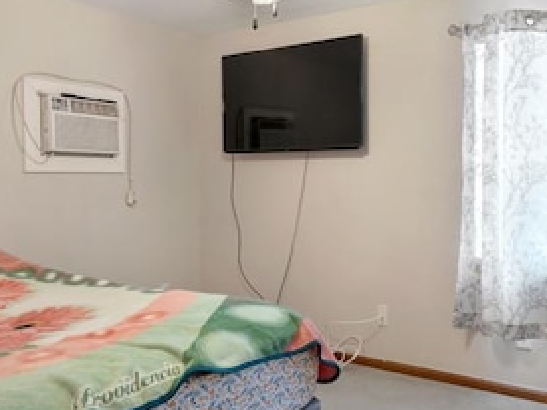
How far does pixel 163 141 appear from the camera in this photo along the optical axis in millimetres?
3915

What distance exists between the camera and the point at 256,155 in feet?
12.7

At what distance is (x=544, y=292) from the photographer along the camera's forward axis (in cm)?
265

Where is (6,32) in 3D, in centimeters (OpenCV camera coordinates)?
(-138, -91, 308)

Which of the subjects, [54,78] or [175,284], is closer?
[54,78]

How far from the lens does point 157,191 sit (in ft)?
12.8

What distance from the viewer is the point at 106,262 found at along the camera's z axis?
3.59 metres

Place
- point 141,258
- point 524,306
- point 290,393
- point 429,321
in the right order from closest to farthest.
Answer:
1. point 290,393
2. point 524,306
3. point 429,321
4. point 141,258

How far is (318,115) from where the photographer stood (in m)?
3.45

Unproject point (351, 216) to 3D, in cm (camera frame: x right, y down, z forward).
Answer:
(50, 7, 345)

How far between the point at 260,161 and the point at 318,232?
651 mm

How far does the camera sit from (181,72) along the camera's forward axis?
402 centimetres

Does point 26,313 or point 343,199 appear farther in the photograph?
point 343,199

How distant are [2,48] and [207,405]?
94.9 inches

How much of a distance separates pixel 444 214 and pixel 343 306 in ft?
2.92

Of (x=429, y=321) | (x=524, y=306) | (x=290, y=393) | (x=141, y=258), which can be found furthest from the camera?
(x=141, y=258)

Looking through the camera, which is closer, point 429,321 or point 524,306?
point 524,306

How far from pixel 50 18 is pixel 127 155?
898 mm

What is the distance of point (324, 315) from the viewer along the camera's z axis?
11.9 ft

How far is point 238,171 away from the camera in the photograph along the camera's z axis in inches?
156

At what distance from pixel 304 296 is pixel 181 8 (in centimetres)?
196

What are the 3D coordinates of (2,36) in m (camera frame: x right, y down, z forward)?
(-1.39, -0.88, 3.07)

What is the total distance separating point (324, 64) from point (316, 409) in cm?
217
